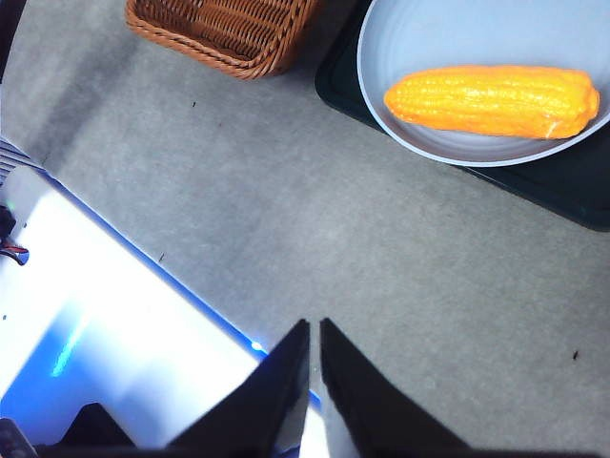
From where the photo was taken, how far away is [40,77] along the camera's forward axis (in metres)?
0.554

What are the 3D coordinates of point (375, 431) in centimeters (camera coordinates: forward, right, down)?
(6.9, 1.0, 3.2)

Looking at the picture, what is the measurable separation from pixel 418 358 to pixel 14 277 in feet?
1.484

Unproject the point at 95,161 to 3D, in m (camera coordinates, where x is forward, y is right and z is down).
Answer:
(0.481, -0.241, -0.073)

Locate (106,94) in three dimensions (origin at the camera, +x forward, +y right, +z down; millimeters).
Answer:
(498, -238, -153)

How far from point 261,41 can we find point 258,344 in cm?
27.8

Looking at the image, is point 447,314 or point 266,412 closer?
point 266,412

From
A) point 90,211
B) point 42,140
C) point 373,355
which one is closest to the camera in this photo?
point 373,355

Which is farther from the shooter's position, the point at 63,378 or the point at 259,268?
the point at 63,378

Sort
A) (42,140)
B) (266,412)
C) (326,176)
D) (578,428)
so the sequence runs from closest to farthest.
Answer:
1. (266,412)
2. (578,428)
3. (326,176)
4. (42,140)

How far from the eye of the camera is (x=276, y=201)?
0.382m

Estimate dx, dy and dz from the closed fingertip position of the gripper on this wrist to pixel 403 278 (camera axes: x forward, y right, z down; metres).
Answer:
(0.202, 0.068, 0.009)

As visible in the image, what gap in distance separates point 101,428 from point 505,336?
1.173 feet

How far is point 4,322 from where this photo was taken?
1.571 feet

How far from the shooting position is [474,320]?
30.1cm

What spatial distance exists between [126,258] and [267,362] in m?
0.382

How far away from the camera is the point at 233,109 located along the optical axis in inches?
16.62

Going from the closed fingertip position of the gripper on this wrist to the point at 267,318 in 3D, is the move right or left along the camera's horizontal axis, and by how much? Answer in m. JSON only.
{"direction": "left", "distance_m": 0.039}

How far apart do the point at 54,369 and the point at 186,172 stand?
0.240m

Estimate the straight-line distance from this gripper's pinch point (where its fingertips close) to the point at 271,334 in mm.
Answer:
244

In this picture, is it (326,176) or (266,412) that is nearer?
(266,412)

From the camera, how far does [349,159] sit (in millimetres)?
363

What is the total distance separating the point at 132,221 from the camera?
44.1 cm

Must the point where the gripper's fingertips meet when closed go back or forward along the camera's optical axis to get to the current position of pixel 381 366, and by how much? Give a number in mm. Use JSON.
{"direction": "forward", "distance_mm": 195}

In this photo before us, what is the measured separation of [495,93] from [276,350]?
25.0cm

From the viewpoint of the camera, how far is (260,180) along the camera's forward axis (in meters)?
0.393

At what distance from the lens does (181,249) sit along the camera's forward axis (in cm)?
41.0
